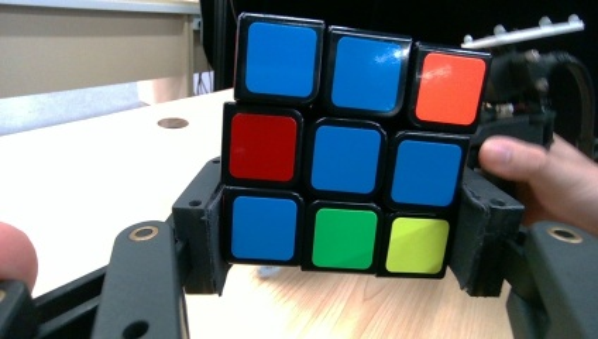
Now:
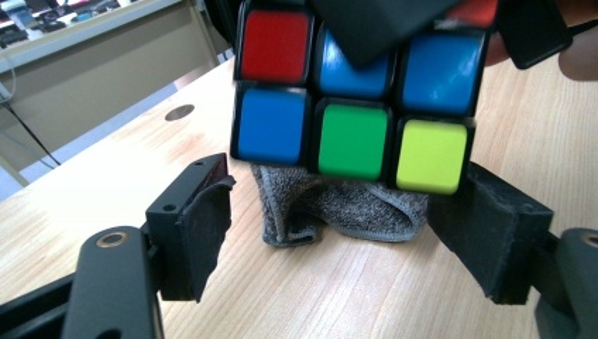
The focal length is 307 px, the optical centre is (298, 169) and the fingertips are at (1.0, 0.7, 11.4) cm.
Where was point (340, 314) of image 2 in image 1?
[328, 335]
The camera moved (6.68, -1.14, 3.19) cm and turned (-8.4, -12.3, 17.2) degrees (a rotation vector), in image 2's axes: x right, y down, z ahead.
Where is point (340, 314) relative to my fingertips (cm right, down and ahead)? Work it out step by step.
In image 1: (328, 335)
Lens distortion: small
Without the rotation = (328, 335) rotated by (8.4, 12.3, -17.2) degrees = (434, 264)
Disparity in x = 434 - 340 = 94 px
Pixels from centre = 434 - 298 = 136 px
Depth = (focal length × move right - pixels from centre × move ahead) / disparity = (307 × 6.68 - 136 × 3.19) / 94 = (2050.76 - 433.84) / 94 = 1616.92 / 94 = 17.2 cm
Right of the camera = (x - centre x) × depth / focal length = (340 - 298) × 17.2 / 307 = 2.4 cm
Down from the camera = (y - centre y) × depth / focal length = (314 - 169) × 17.2 / 307 = 8.1 cm
Offset = (right, down, depth) - fingertips = (2.4, 8.1, 17.2) - (1.0, 0.7, 11.4) = (1.4, 7.4, 5.8) cm
If I closed now, would that point be between the fingertips? no
